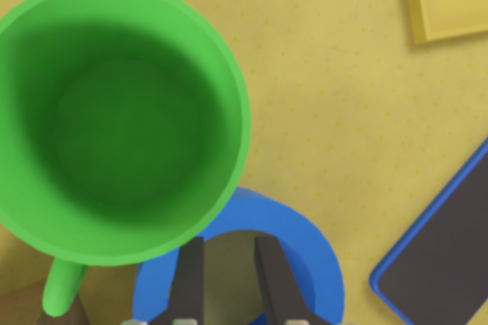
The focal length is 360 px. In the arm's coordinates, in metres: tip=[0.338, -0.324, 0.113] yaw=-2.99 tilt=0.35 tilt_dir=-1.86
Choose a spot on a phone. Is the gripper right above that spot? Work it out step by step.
Phone: at (472, 234)
Going straight down, the gripper lands at: (216, 232)
Offset right in the image ≈ 0.179 m
Offset up in the image ≈ -0.017 m
Image right, in the arm's axes = (cos(yaw), sin(yaw)) = (cos(-2.99), sin(-2.99)) = (-0.989, -0.151)
Image up, in the arm's axes = (-sin(yaw), cos(yaw)) = (0.151, -0.989)
Move = offset right · image right + offset up · image up = 0.179 · (-0.989, -0.151) + (-0.017) · (0.151, -0.989) = (-0.180, -0.010) m
Goal = tip + move = (0.338, -0.324) + (-0.180, -0.010) = (0.158, -0.334) m
Length of the move = √((-0.180)² + (-0.010)²) = 0.180 m
Lined up (within 0.02 m)? 0.180 ≥ 0.02, so no
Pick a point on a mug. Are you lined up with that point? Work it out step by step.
Mug: at (103, 126)
Going straight down, the gripper lands at: (216, 232)
Offset right in the image ≈ -0.060 m
Offset up in the image ≈ 0.054 m
Image right, in the arm's axes = (cos(yaw), sin(yaw)) = (cos(-2.99), sin(-2.99)) = (-0.989, -0.151)
Image up, in the arm's axes = (-sin(yaw), cos(yaw)) = (0.151, -0.989)
Move = offset right · image right + offset up · image up = -0.060 · (-0.989, -0.151) + 0.054 · (0.151, -0.989) = (0.067, -0.044) m
Goal = tip + move = (0.338, -0.324) + (0.067, -0.044) = (0.405, -0.368) m
Length of the move = √(0.067² + (-0.044)²) = 0.080 m
Lined up (within 0.02 m)? 0.080 ≥ 0.02, so no
